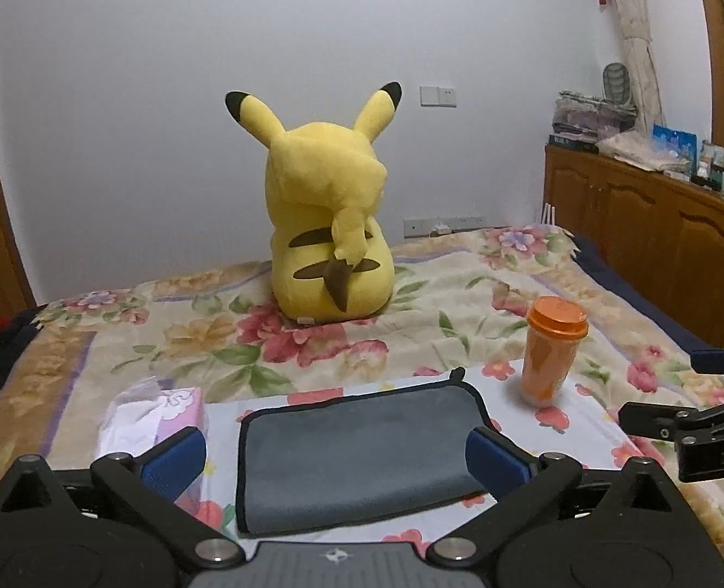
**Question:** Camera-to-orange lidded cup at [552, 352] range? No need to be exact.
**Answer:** 442 mm.

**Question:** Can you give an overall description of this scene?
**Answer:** A bed with a floral cover stands against a pale wall, with a large yellow plush toy facing away from the camera. Nearer the camera, a grey cloth with dark edging, a tissue pack and an orange cup are laid out on a white patterned cloth. A wooden cabinet with assorted items on top is at the right, and dark gripper parts show along the bottom.

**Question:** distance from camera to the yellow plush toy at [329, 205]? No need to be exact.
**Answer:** 641 mm.

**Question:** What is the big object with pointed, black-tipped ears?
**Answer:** It is a Pikachu plush toy seen from behind.

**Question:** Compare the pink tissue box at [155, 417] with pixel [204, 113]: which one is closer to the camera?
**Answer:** The pink tissue box at [155, 417].

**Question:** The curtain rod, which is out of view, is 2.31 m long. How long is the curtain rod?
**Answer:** 2.31 m

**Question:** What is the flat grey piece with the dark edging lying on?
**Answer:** It is lying on a white cloth with a fruit and flower pattern.

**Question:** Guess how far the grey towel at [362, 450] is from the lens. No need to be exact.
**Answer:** 414 mm.

